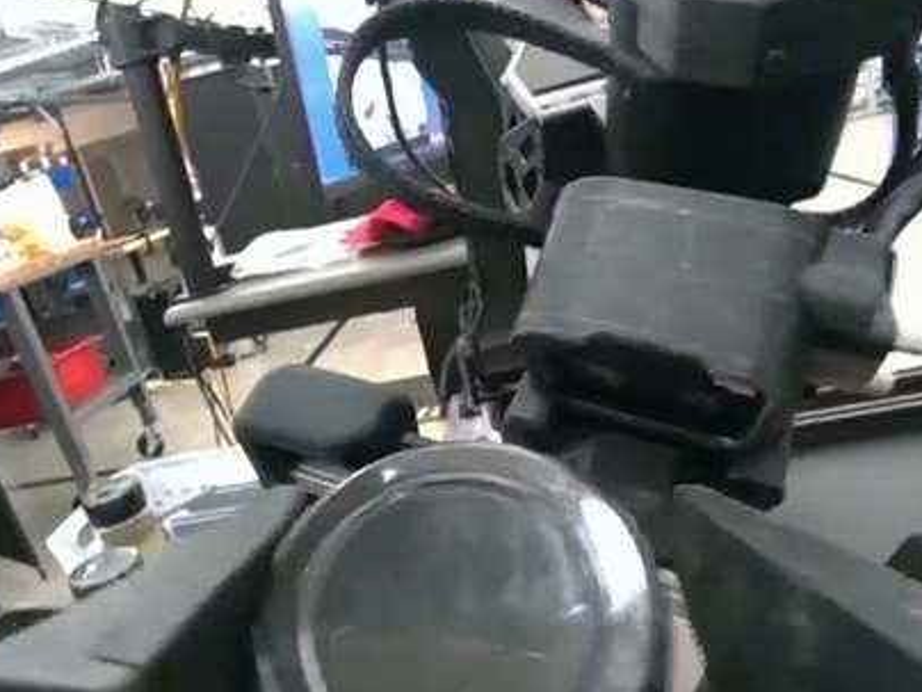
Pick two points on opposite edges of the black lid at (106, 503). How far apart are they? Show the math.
Physical span ~ 4.3 cm
Endpoints: (85, 511), (143, 491)
Span in pixels = sqrt((143 - 85)**2 + (511 - 491)**2) = 61 px
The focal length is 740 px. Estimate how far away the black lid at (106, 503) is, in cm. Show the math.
Depth = focal length * physical span / span in pixels = 740 * 4.3 / 61 = 52.2 cm
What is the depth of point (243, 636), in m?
0.081
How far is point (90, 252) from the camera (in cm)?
306.2
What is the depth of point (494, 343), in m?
0.584
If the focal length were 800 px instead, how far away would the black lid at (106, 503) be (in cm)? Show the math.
Depth = focal length * physical span / span in pixels = 800 * 4.3 / 61 = 56.4 cm
